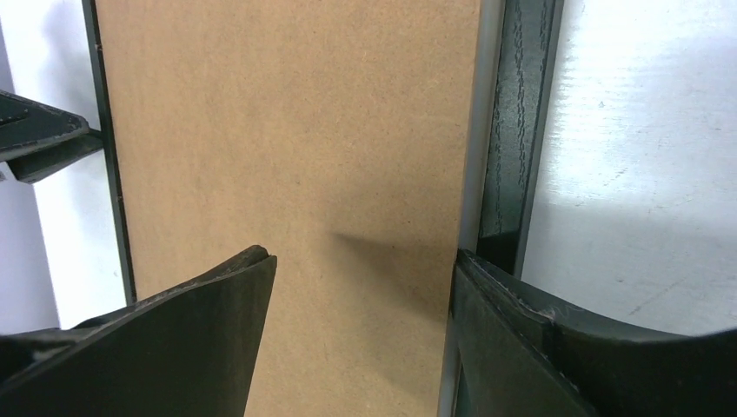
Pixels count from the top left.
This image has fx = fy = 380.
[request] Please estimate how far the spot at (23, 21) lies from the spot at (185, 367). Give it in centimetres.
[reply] ~52.6 cm
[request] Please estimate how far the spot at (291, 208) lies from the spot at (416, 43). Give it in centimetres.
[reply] ~10.0 cm
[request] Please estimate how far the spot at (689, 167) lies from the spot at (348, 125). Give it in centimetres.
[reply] ~11.8 cm
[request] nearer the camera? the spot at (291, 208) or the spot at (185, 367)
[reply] the spot at (185, 367)
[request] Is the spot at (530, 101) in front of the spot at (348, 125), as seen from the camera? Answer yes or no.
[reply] yes
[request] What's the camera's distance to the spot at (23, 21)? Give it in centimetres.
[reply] ~40.8 cm
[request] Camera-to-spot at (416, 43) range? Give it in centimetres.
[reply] ~13.6 cm
